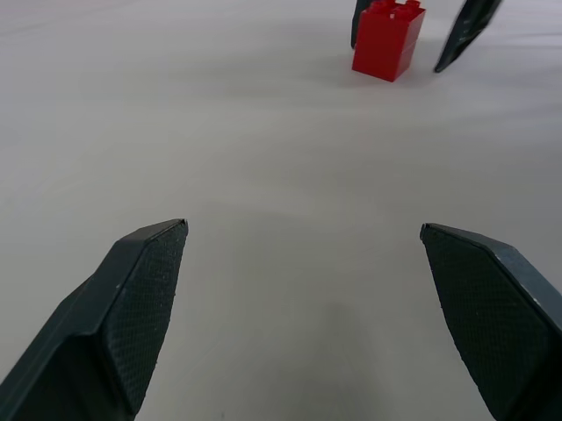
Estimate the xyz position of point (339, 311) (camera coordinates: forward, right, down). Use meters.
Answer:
(0.107, 0.018, 0.031)

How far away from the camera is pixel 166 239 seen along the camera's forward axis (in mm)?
85

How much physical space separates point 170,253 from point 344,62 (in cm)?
22.0

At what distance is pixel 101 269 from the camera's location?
6.6 centimetres

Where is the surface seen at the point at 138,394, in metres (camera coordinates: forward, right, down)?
(0.067, -0.028, 0.036)

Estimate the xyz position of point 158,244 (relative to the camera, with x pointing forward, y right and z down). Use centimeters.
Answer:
(7.9, -2.8, 0.7)

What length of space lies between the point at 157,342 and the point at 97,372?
0.019 meters

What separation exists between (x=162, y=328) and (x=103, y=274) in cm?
2.3

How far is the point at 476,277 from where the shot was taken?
7.4 cm

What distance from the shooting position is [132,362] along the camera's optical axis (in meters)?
0.064

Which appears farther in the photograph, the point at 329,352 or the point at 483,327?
the point at 329,352

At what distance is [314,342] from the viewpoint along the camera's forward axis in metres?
0.101

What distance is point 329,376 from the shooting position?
0.093 metres

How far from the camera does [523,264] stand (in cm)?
6.9

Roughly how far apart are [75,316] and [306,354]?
0.062 meters

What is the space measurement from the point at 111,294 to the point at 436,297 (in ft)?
0.279

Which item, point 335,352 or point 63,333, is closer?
point 63,333

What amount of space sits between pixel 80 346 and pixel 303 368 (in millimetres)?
59

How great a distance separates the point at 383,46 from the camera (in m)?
0.232

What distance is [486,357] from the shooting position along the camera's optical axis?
7.0cm
